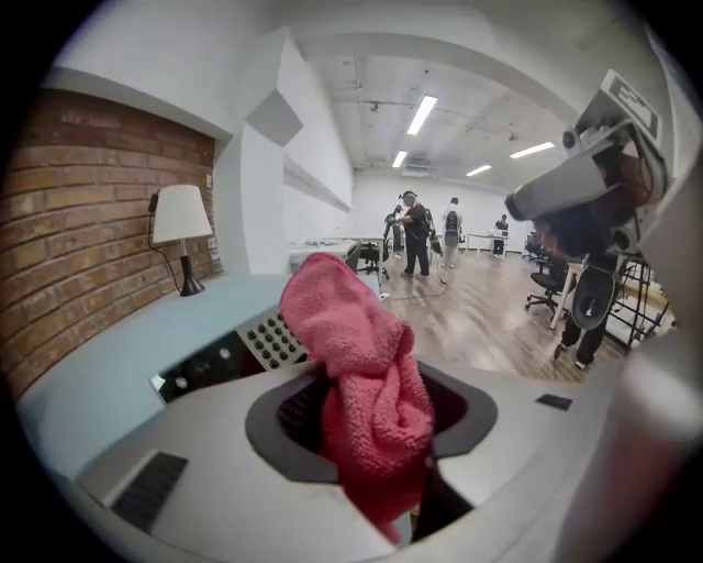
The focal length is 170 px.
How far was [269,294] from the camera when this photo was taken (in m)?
0.476

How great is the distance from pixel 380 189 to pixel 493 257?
431.3 centimetres

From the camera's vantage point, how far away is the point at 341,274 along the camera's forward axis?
10.4cm

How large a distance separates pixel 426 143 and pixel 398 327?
5029 mm

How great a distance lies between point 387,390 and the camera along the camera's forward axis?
0.239ft

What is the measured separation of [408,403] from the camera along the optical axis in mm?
72

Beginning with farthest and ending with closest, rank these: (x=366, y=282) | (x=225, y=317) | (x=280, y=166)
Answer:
(x=280, y=166)
(x=366, y=282)
(x=225, y=317)

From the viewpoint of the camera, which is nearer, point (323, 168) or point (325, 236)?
point (323, 168)

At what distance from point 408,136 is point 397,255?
313.6cm

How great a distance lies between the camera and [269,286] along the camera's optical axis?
537mm

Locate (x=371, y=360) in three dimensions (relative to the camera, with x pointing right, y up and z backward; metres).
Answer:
(0.006, -0.041, -0.076)

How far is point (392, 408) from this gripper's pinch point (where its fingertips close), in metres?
0.044

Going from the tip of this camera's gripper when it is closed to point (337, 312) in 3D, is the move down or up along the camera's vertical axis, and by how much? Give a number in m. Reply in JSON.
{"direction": "up", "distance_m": 0.033}

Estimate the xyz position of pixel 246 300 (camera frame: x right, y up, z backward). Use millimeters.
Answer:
(-332, -68, -426)

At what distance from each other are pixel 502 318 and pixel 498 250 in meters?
4.601

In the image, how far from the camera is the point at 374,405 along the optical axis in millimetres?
69

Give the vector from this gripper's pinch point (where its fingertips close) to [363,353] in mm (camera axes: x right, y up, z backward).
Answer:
(-7, 16, 33)

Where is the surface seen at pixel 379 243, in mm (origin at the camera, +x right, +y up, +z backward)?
(266, 475, -2286)

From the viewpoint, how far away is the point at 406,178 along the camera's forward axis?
472.2 cm

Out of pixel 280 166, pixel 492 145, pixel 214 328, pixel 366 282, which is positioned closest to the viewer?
pixel 214 328

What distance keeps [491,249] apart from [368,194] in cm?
472.6

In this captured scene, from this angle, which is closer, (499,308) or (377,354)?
(377,354)

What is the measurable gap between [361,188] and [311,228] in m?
3.691

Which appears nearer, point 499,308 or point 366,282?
point 366,282

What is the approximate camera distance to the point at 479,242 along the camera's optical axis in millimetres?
5179

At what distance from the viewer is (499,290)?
7.372 feet

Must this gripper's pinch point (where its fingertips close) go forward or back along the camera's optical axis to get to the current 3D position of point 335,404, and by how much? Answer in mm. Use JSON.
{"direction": "back", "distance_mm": 33}
